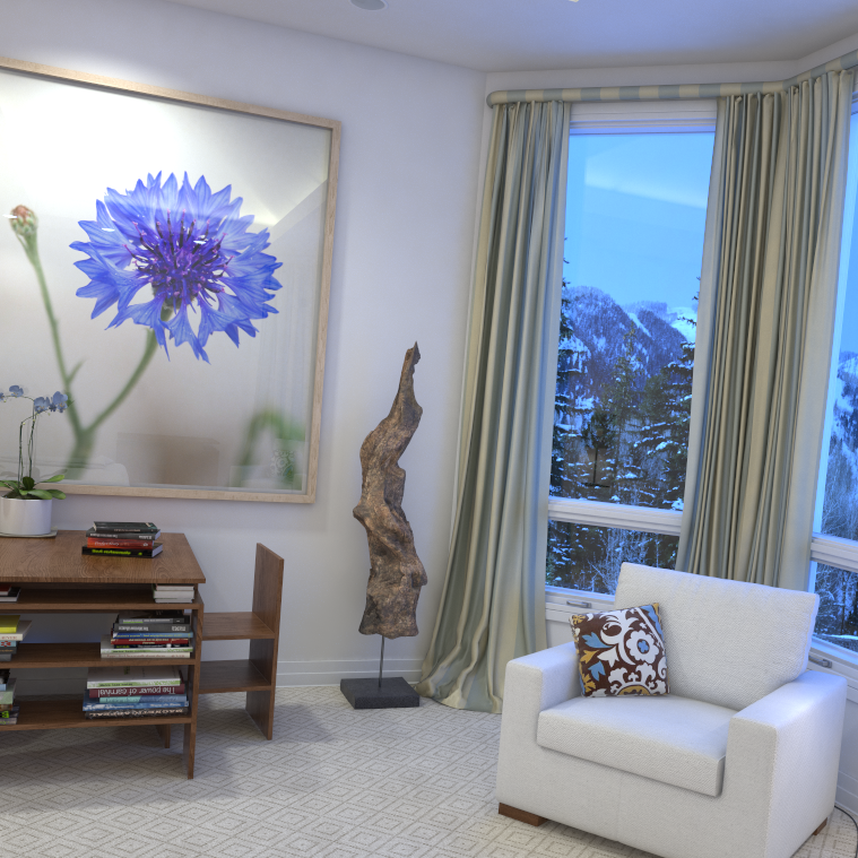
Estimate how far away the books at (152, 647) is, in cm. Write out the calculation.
Edges: (101, 646), (193, 646)
Real size ~ 27.5 cm
Apparent size = 193 - 101 = 92 px
Focal length ~ 1000 px
Depth = focal length * real size / apparent size = 1000 * 27.5 / 92 = 298.9 cm
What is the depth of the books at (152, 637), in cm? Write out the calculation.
Edges: (111, 638), (193, 636)
Real size ~ 24.2 cm
Apparent size = sqrt((193 - 111)**2 + (638 - 636)**2) = 82 px
Depth = focal length * real size / apparent size = 1000 * 24.2 / 82 = 295.1 cm
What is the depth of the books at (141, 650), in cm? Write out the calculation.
Edges: (101, 646), (193, 646)
Real size ~ 27.5 cm
Apparent size = 193 - 101 = 92 px
Depth = focal length * real size / apparent size = 1000 * 27.5 / 92 = 298.9 cm
